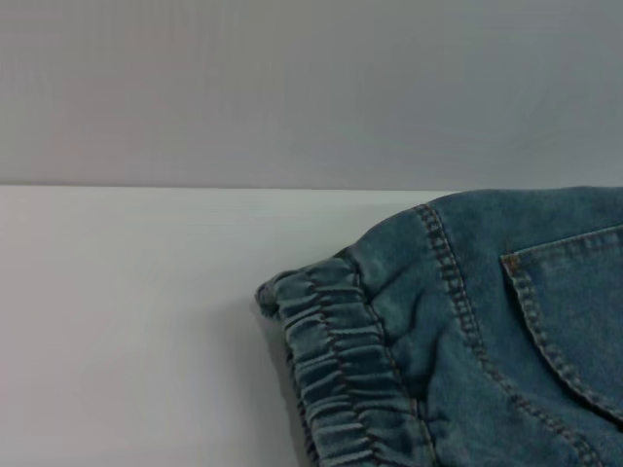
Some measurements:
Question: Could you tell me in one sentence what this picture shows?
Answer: A blue denim garment with a gathered elastic waistband and a stitched pocket lies on a plain white surface in front of a pale grey backdrop.

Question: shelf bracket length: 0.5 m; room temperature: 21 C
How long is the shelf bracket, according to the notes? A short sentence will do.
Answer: The shelf bracket is 0.5 m long.

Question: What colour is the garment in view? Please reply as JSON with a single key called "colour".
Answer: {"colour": "blue"}

Question: The spot at pixel (179, 209) and the gathered waist at (336, 370): distance?
Answer: 143 mm

Question: Depth to the spot at pixel (179, 209), please.
Answer: 329 mm

Question: Estimate the camera's range to the gathered waist at (336, 370).
Answer: 234 mm

Question: Estimate how far from the lens the spot at pixel (314, 57) is.
Answer: 313 mm

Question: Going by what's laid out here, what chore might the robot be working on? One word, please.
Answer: Folding

